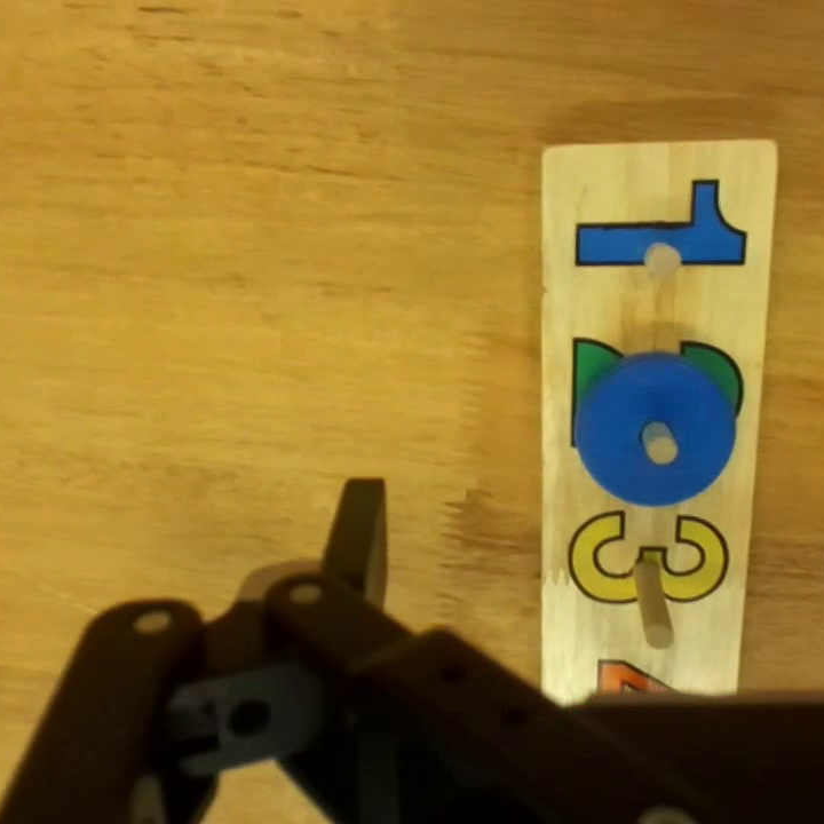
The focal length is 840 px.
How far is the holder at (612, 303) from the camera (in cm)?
21.2
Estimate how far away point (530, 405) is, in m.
0.223
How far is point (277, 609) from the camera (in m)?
0.110
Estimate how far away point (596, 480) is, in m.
0.208
